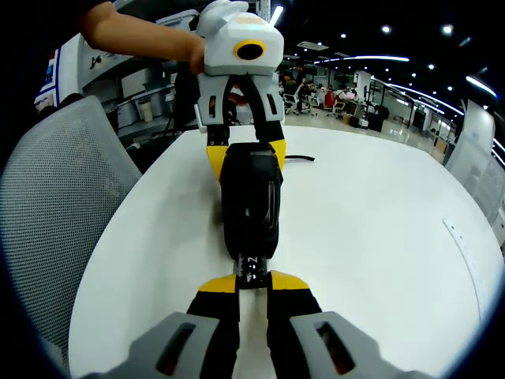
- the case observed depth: 11 cm
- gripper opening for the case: 4 cm
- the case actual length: 9 cm
